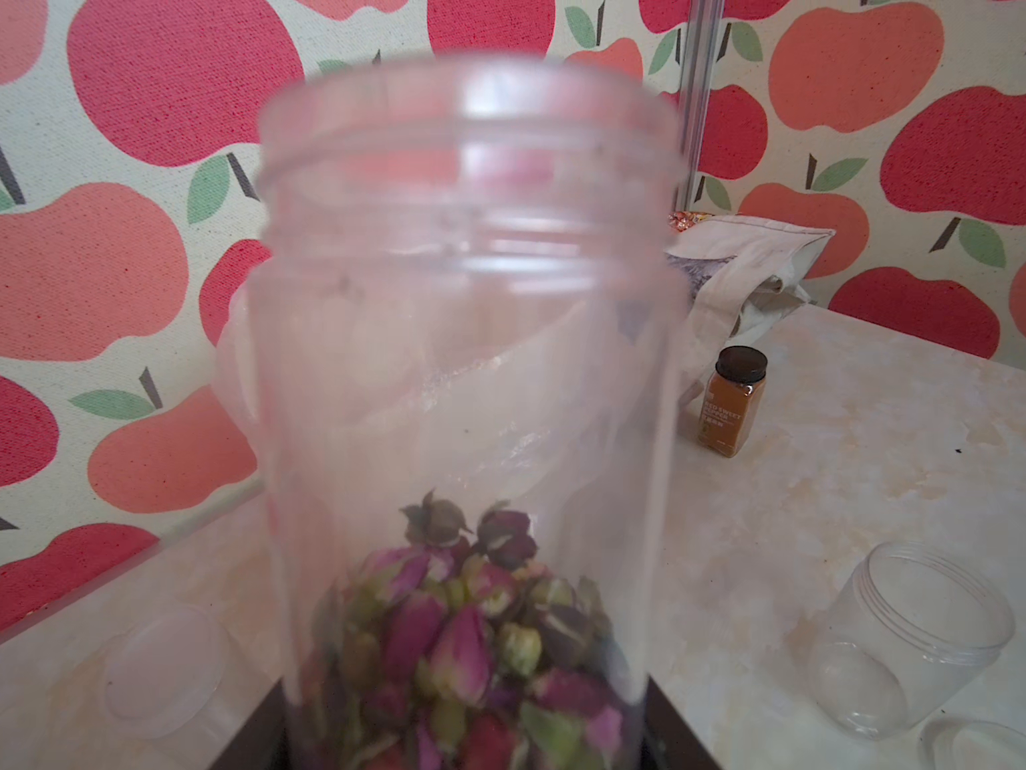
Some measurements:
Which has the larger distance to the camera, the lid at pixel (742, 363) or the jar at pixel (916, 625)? The lid.
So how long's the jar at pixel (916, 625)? 131 mm.
